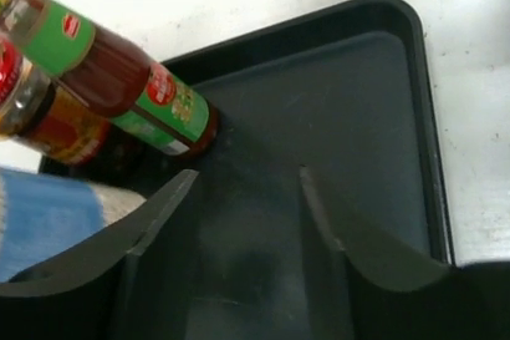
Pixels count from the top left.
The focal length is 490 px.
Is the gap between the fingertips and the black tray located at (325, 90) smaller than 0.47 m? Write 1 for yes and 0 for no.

1

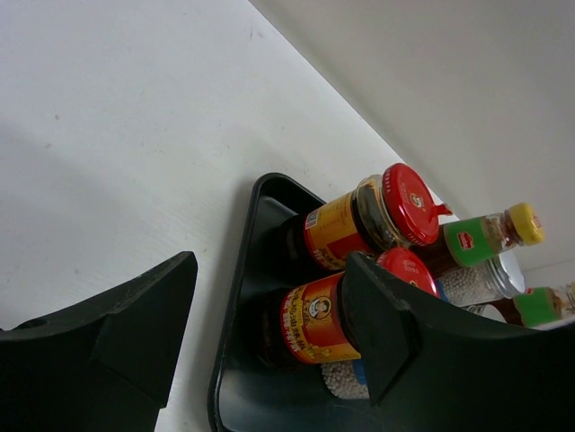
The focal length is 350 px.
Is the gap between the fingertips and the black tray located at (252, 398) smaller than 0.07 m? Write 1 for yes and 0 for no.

0

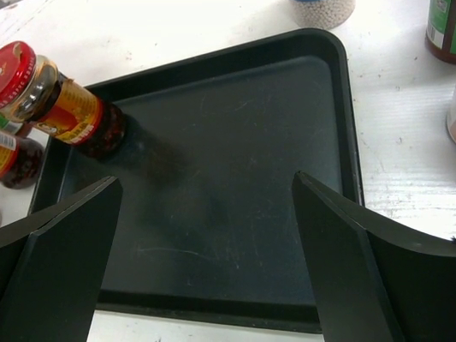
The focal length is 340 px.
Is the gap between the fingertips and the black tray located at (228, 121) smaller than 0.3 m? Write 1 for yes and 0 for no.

1

